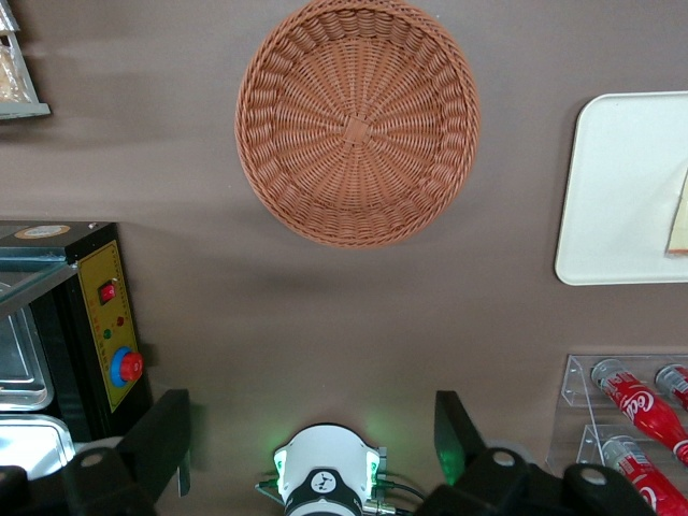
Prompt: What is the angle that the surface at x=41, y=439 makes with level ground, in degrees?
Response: 2

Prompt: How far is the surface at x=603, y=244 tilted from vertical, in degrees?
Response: 90

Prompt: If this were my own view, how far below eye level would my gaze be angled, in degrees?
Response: 69

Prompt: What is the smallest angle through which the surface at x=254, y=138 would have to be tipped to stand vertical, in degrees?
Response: 36

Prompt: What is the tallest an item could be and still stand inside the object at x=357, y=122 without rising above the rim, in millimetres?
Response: 45

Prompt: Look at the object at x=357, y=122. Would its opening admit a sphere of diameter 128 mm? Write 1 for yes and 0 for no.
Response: 1

